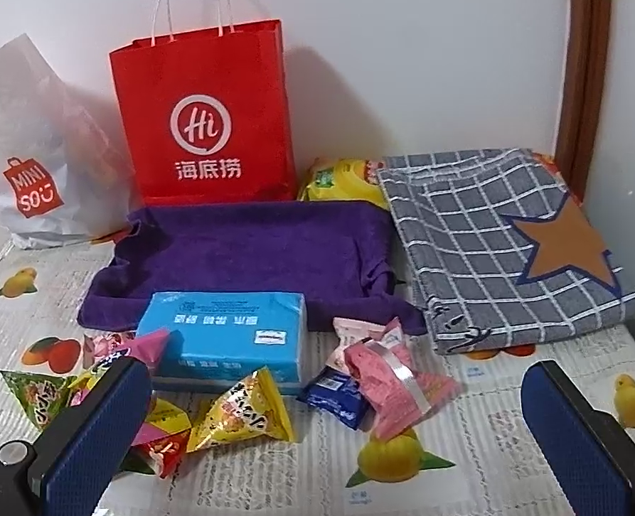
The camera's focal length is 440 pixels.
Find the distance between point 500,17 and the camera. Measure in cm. 56.0 cm
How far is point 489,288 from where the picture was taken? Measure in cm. 44.7 cm
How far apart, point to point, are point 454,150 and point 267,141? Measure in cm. 32.4 cm
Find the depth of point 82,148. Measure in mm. 546 mm
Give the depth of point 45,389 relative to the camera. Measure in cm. 34.3 cm
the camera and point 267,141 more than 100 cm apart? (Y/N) N
